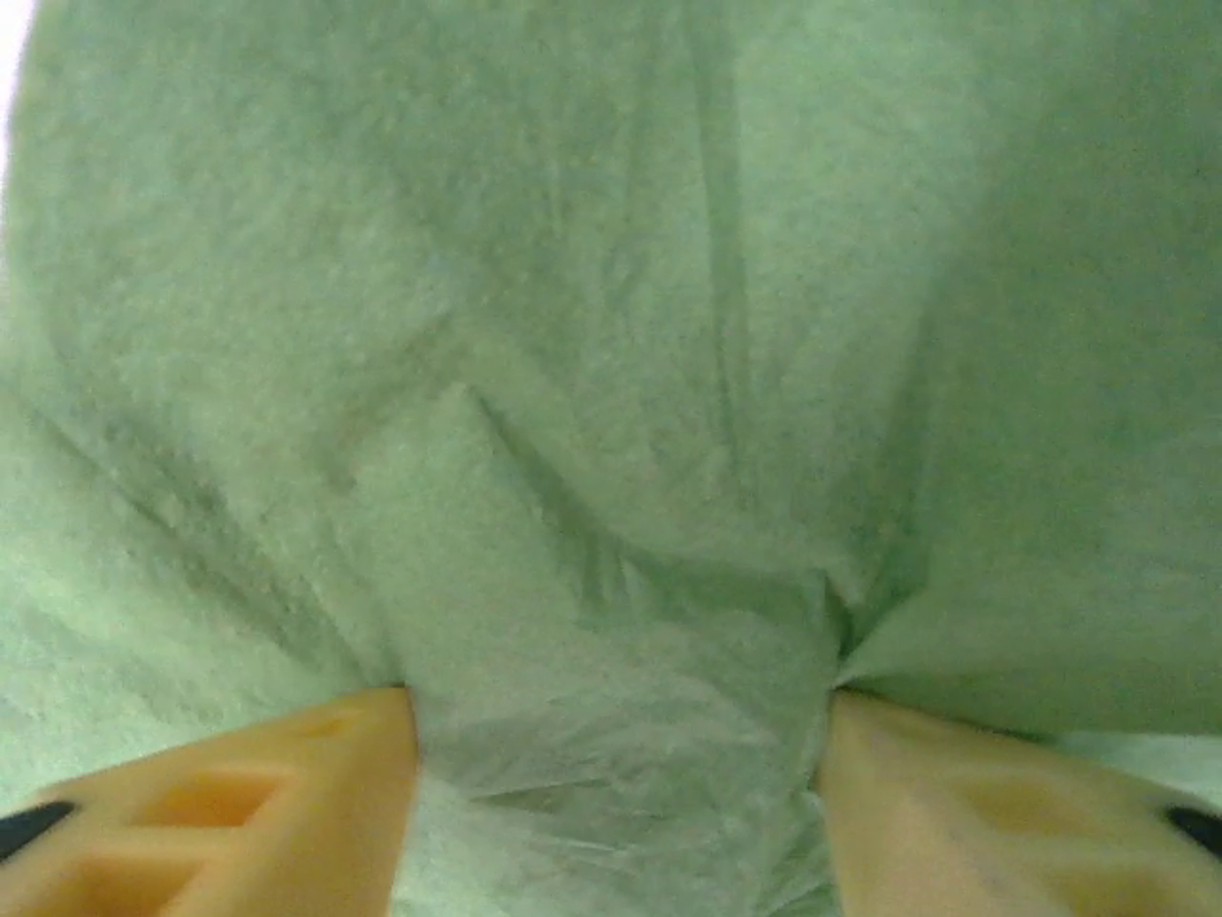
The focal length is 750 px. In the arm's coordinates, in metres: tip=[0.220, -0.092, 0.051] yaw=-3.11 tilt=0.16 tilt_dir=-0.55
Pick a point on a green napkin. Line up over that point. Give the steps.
Green napkin: at (611, 383)
Going straight down, the gripper lands at: (618, 726)
Gap right in the picture ≈ 0.000 m
Gap up in the picture ≈ 0.047 m
Picture right, in the arm's axes = (cos(yaw), sin(yaw)) = (cos(-3.11), sin(-3.11)) = (-1.000, -0.032)
Picture up, in the arm's axes = (-sin(yaw), cos(yaw)) = (0.032, -1.000)
Move = gap right × picture right + gap up × picture up = 0.000 × (-1.000, -0.032) + 0.047 × (0.032, -1.000) = (0.002, -0.047) m
Target = tip + move = (0.220, -0.092) + (0.002, -0.047) = (0.222, -0.139) m
Length of the move = √(0.002² + (-0.047)²) = 0.047 m
Lined up before moving (within 0.02 m)? 0.047 ≥ 0.02, so no
